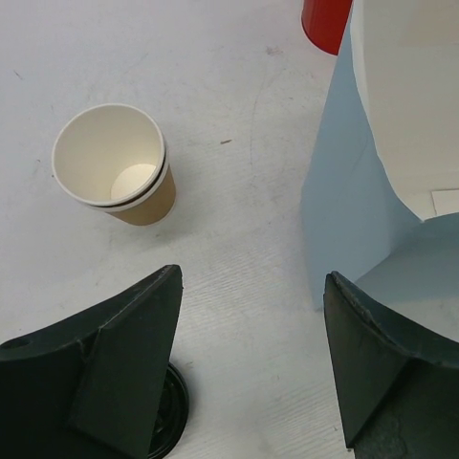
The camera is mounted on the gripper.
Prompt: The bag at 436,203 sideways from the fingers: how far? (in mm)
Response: 182 mm to the right.

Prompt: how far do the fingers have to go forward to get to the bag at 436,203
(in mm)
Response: 194 mm.

